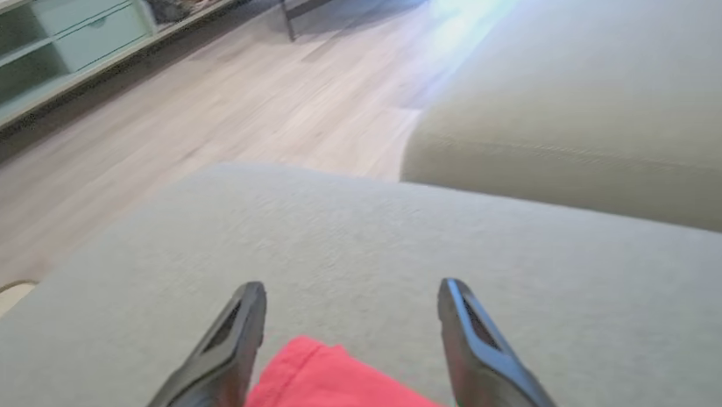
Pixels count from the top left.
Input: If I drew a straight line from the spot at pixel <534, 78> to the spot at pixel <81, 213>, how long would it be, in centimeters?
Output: 132.8 cm
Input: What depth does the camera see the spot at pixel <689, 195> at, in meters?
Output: 0.434 m
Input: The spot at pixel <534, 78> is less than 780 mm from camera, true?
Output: yes
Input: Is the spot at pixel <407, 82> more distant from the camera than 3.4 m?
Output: no
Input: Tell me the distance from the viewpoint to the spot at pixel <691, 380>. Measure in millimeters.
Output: 215 mm
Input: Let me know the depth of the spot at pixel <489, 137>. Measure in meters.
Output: 0.534 m
